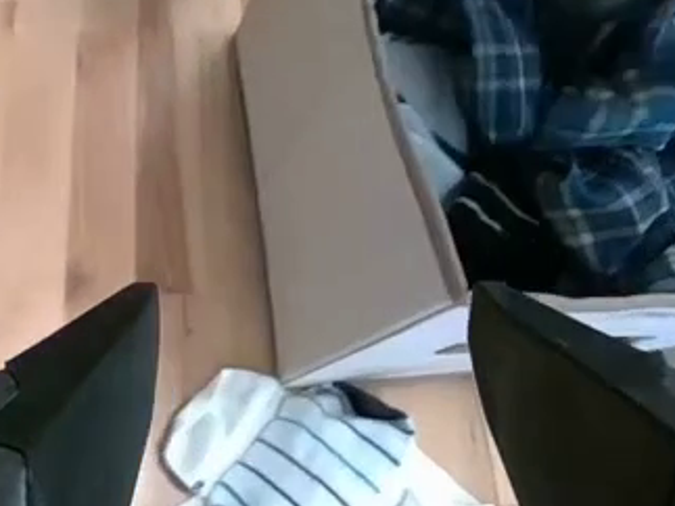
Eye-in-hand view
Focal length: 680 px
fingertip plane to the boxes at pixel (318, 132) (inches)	10.8
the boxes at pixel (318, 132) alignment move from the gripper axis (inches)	right: 1.2; down: 1.8
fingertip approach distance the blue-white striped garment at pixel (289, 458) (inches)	8.8
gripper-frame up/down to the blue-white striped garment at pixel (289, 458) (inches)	down: 9.0
